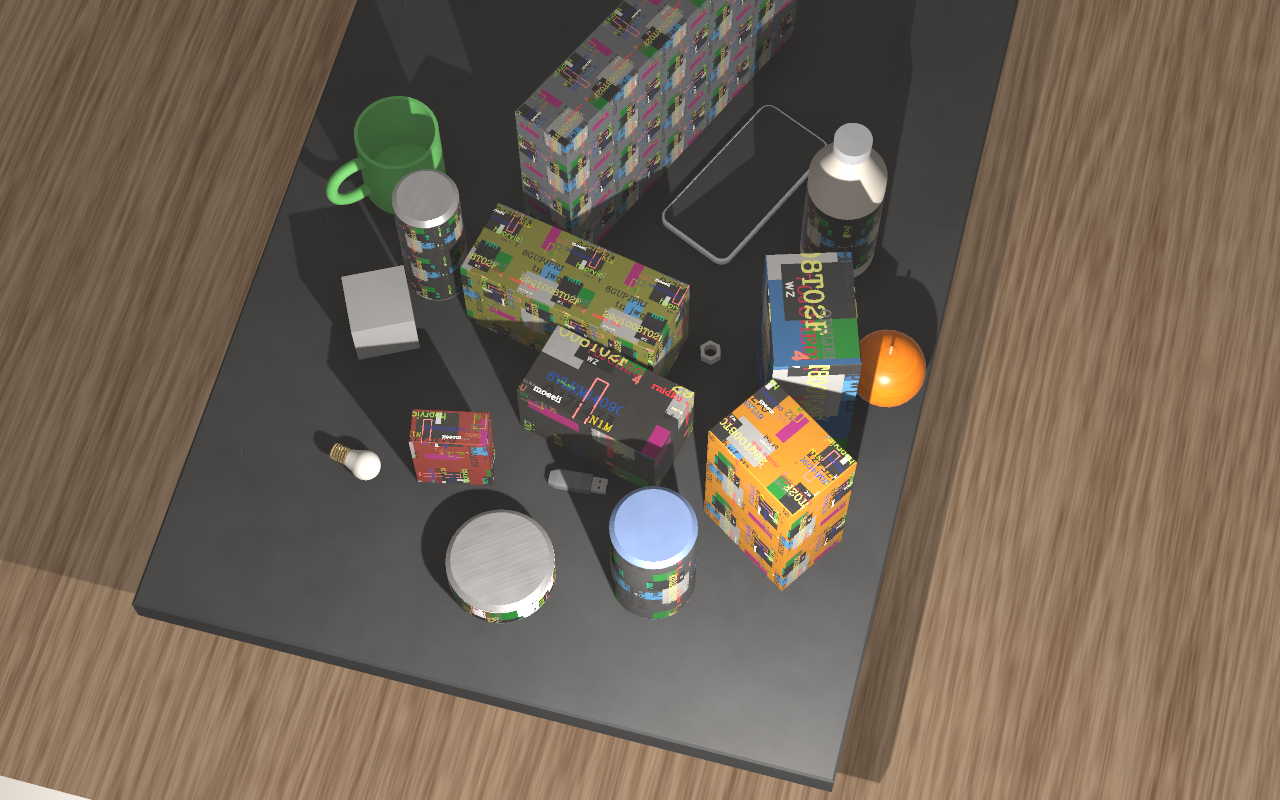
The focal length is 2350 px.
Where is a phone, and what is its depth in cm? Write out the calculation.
Position in the image: (743, 185)
Edge pixels: (715, 157), (775, 211)
Span in the image = √((775 - 715)² + (211 - 157)²) = 81 px
Actual span ≈ 7.1 cm
Depth = focal length × actual span / span in the image = 2350 × 7.1 / 81 = 206.0 cm
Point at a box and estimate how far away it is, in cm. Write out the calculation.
Position in the image: (811, 335)
Edge pixels: (804, 253), (811, 416)
Span in the image = √((811 - 804)² + (416 - 253)²) = 163 px
Actual span ≈ 12.8 cm
Depth = focal length × actual span / span in the image = 2350 × 12.8 / 163 = 184.5 cm
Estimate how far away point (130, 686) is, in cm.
262.6
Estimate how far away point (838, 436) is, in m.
1.855
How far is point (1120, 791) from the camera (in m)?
2.571
